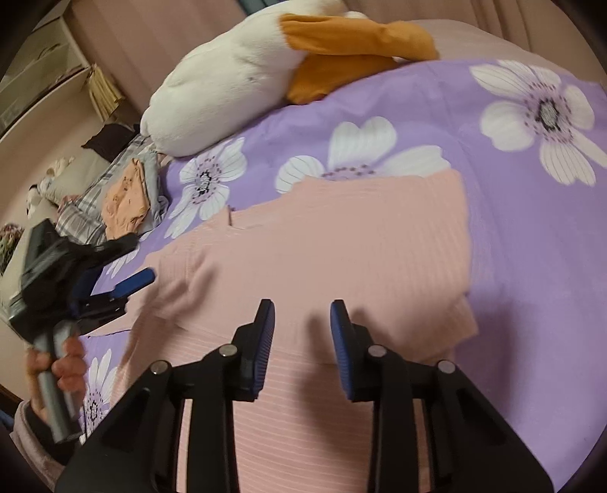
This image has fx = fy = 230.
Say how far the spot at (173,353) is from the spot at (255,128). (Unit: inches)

13.1

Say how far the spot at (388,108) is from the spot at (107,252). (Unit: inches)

12.9

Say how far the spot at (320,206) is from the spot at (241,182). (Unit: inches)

6.8

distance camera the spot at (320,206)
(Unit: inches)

8.8

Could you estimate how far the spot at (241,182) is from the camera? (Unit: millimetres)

341

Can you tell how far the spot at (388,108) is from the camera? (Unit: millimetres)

228

